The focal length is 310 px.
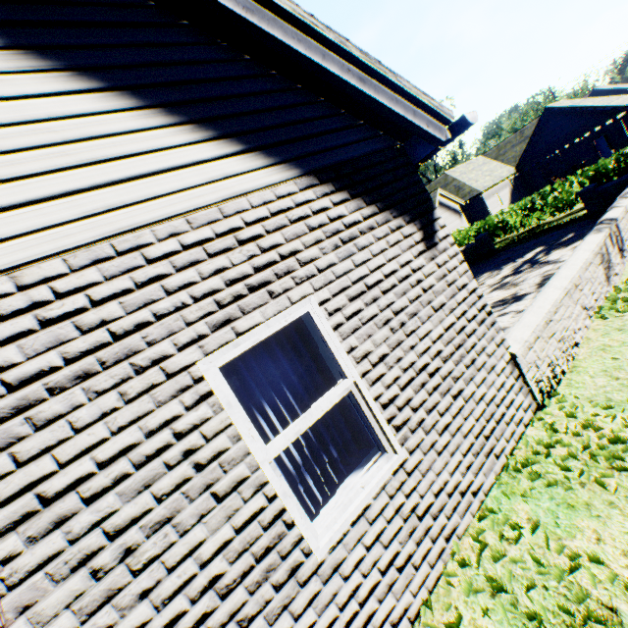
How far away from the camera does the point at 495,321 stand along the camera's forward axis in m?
3.73

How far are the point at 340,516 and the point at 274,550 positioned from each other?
546mm

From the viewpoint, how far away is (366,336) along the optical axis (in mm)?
2766

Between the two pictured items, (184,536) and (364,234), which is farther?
(364,234)

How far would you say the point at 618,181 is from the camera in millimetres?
9375

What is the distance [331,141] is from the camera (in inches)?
120

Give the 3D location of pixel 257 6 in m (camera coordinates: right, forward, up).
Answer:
(-0.43, 2.40, 2.35)

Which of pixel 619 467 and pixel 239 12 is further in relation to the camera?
pixel 619 467

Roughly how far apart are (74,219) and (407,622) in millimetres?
3660

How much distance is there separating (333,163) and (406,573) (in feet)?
11.7

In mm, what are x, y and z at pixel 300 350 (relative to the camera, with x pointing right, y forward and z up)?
(-118, 2799, -328)

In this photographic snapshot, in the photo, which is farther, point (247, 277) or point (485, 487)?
point (485, 487)

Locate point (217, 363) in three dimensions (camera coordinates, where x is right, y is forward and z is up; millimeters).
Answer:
(-648, 2105, -332)

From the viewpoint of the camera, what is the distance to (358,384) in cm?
260

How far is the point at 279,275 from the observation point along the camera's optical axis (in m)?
2.47

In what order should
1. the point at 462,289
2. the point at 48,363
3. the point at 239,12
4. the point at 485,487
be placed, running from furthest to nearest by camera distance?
the point at 462,289 → the point at 485,487 → the point at 239,12 → the point at 48,363

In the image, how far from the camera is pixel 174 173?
2.24 meters

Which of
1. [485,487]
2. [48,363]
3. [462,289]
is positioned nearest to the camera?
[48,363]

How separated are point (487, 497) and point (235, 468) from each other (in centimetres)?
254

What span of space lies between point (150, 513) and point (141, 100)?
2704mm

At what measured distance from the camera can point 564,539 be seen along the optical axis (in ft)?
7.66

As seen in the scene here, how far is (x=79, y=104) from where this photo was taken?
204cm

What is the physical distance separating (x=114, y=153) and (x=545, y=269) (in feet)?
31.3
